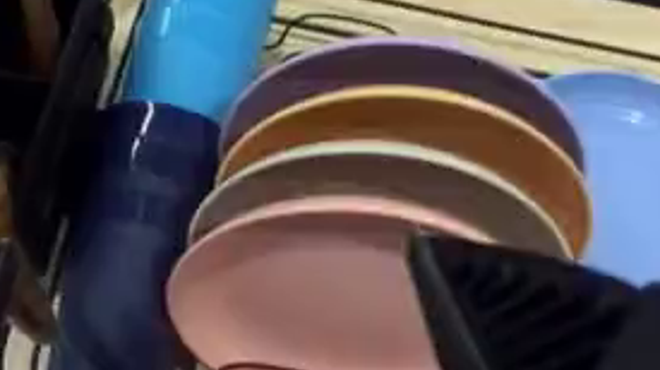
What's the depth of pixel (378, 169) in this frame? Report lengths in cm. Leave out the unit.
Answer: 35
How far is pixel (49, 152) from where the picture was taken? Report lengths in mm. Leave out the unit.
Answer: 396
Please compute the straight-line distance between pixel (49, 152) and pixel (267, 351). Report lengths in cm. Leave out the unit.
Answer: 15
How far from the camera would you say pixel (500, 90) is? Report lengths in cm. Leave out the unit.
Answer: 39
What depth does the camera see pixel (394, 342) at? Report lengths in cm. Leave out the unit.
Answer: 44
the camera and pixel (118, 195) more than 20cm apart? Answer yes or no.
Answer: Yes
